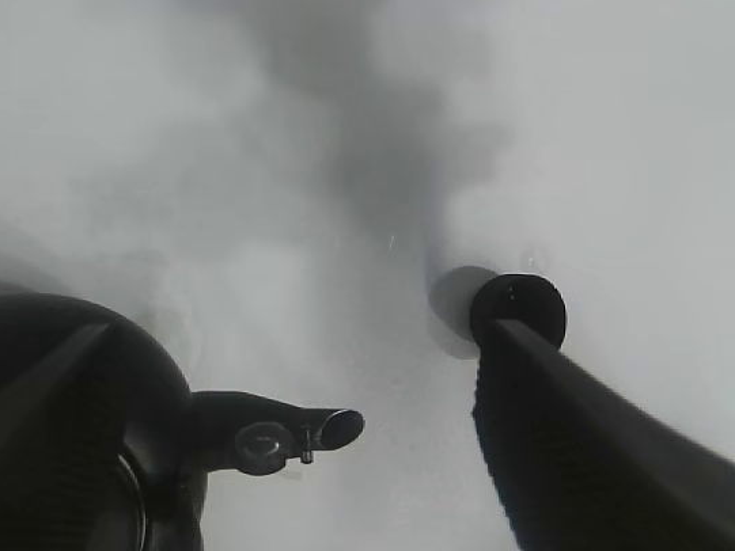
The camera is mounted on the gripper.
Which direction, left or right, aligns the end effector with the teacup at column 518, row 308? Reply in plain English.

In this image, the teacup at column 518, row 308 sits on the gripper's right.

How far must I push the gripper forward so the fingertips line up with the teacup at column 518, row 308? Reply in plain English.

Ignoring sideways offset, the teacup at column 518, row 308 is ahead of the fingertips along the tool axis by 22.3 cm.

